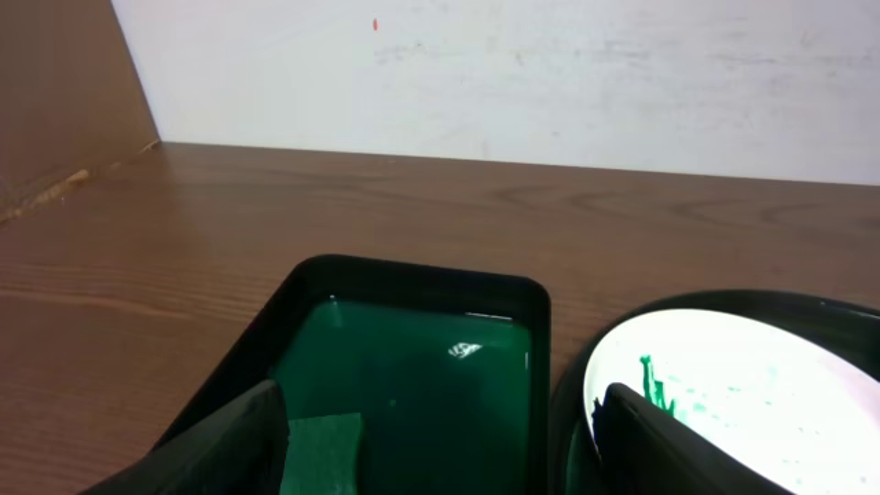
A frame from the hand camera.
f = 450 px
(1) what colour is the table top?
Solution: it's brown, with a wood grain look.
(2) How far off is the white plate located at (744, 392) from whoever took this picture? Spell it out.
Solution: twenty-eight centimetres
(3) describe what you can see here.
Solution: a black tray with green liquid in it sits on a brown wood-grain table, with a green block-like piece at its near edge. to the right there's a white round plate with green smears, resting in a dark container. two black gripper fingers poke in from the bottom, and there's a white wall behind.
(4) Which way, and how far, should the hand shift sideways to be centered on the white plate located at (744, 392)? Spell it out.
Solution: nineteen centimetres to the right
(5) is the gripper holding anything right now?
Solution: it doesn't look like it, the two black fingers are wide apart with nothing gripped between them.
